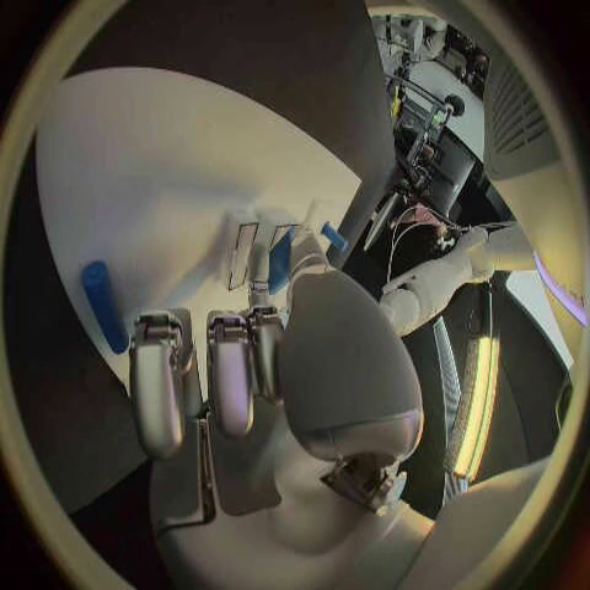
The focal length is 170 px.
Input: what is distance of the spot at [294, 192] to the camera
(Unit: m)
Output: 0.155 meters
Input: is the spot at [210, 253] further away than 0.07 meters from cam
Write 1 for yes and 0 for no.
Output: 1
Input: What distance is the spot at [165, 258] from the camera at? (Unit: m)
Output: 0.087 meters
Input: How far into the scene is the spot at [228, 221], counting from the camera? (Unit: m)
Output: 0.115 meters
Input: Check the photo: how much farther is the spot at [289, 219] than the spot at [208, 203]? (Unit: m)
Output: 0.062 meters
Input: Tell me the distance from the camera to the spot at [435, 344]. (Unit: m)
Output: 2.009 meters
